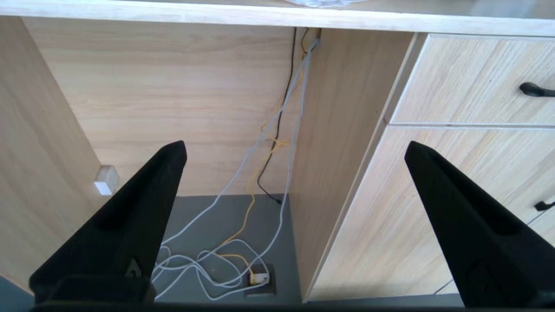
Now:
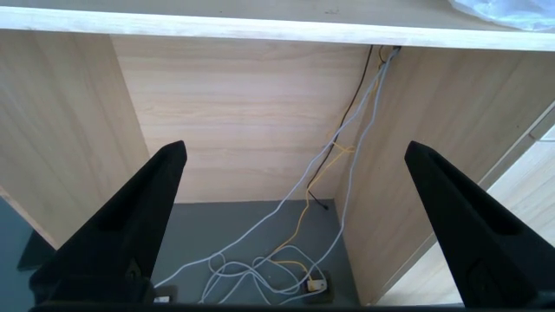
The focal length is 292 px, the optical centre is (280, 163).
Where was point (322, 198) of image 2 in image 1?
[274, 192]
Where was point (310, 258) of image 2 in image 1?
[256, 252]
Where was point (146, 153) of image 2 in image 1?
[90, 148]
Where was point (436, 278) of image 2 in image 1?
[360, 270]
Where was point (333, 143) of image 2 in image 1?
[272, 136]
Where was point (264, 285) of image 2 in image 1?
[205, 278]
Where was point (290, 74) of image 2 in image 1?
[217, 66]
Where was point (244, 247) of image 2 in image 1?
[191, 240]
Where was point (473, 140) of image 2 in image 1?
[355, 128]
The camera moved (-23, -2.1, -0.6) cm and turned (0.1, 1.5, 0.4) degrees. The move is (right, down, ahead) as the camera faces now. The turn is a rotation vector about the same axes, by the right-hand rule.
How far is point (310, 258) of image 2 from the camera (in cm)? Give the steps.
Match in image 1: (256, 252)
Lens distortion: small
Without the rotation = (256, 252) rotated by (-0.1, -1.5, -0.4) degrees = (249, 253)
Disparity in x = 249 − 310 = -61 px
Pixels from centre = 249 − 280 = -31 px
Depth = (focal length × move right − pixels from centre × move ahead) ÷ disparity = (292 × (-23) − (-31) × (-0.6)) ÷ (-61) = (-6716 − 18.6) ÷ (-61) = -6734.6 ÷ (-61) = 110.4 cm
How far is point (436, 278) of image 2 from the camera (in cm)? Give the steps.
Match in image 1: (360, 270)
Lens distortion: small
Without the rotation = (360, 270) rotated by (-0.1, -1.5, -0.4) degrees = (353, 269)
Disparity in x = 353 − 436 = -83 px
Pixels from centre = 353 − 280 = 73 px
Depth = (focal length × move right − pixels from centre × move ahead) ÷ disparity = (292 × (-23) − 73 × (-0.6)) ÷ (-83) = (-6716 − (-43.8)) ÷ (-83) = -6672.2 ÷ (-83) = 80.4 cm
